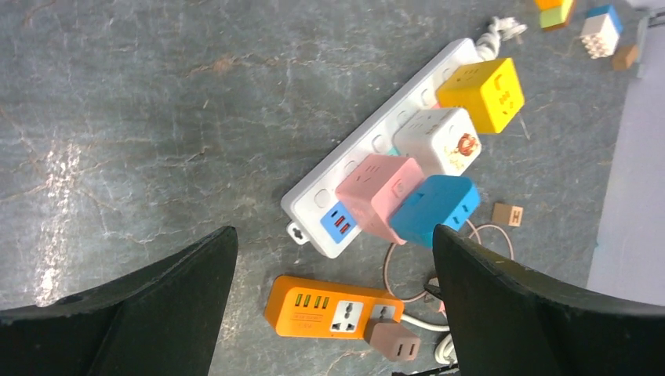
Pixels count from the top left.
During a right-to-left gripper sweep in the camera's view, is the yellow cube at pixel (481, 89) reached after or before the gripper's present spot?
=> before
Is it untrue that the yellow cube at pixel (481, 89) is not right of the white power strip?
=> yes
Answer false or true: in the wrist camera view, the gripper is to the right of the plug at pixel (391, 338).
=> false
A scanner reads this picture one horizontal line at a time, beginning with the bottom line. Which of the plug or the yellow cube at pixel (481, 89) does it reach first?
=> the plug
